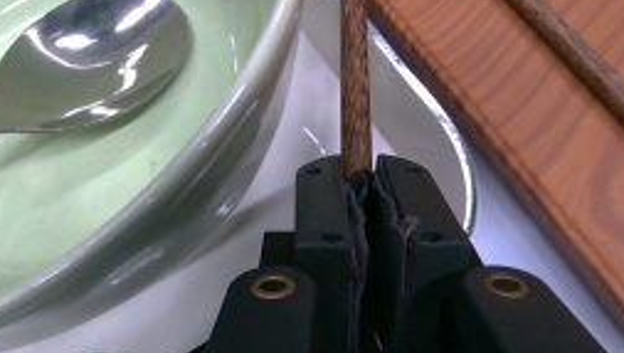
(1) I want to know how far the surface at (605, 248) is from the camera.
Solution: Approx. 4.5 inches
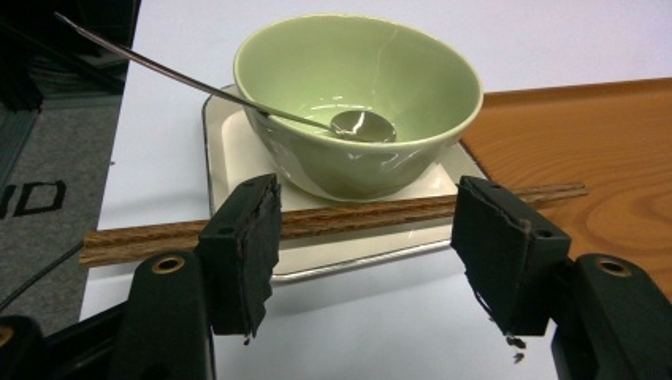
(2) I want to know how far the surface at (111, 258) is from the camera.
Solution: Approx. 5.4 inches
